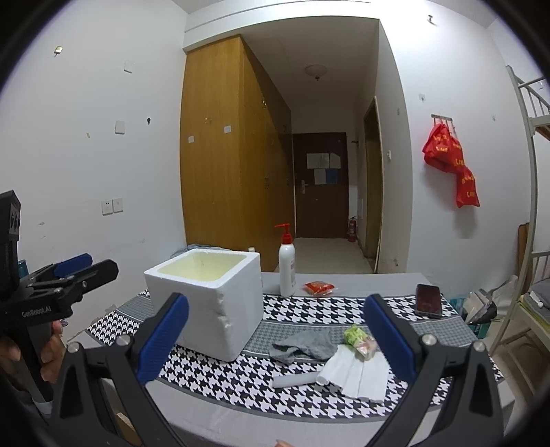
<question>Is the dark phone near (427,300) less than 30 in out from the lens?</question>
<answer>Yes.</answer>
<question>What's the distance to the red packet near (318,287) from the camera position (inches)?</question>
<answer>22.2 in.</answer>
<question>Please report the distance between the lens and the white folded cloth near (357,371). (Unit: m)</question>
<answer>0.284 m.</answer>
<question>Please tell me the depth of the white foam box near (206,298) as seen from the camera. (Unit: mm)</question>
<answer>300 mm.</answer>
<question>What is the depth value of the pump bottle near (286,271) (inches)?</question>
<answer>21.7 in.</answer>
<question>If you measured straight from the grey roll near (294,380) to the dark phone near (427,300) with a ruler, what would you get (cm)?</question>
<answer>41.2 cm.</answer>
